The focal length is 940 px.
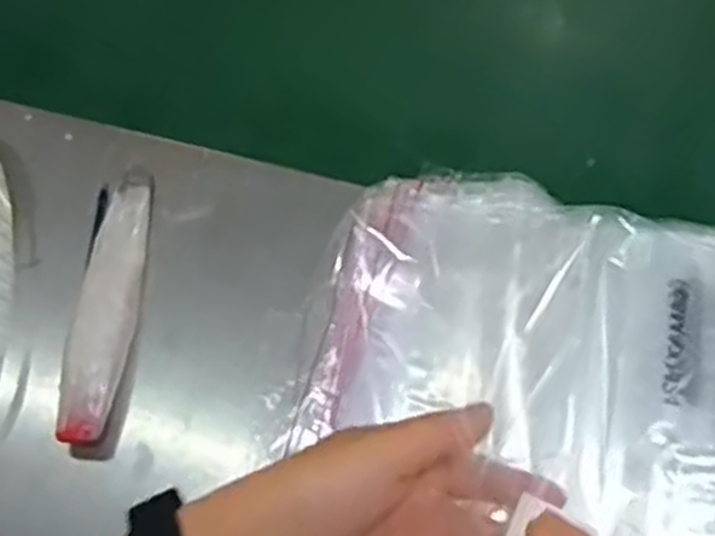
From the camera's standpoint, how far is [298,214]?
536 mm

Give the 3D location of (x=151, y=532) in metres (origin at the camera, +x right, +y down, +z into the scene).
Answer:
(-0.078, 0.098, 0.359)

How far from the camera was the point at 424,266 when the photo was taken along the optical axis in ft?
1.63

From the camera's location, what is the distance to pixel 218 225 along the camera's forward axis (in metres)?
0.54

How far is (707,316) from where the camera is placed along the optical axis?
46.8 centimetres

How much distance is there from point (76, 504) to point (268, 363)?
11.5 cm

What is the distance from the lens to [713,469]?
17.26 inches

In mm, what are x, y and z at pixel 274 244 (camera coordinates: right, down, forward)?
(-47, -14, 529)

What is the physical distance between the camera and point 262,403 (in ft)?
1.57

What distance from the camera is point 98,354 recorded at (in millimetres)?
480

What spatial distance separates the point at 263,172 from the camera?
55.1 centimetres

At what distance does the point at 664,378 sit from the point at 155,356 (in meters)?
0.26

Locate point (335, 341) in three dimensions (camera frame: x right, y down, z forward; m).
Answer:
(-0.012, 0.036, 0.472)

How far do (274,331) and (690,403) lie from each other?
20.8 centimetres

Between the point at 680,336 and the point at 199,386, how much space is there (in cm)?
24.1

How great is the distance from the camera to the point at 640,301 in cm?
46.7
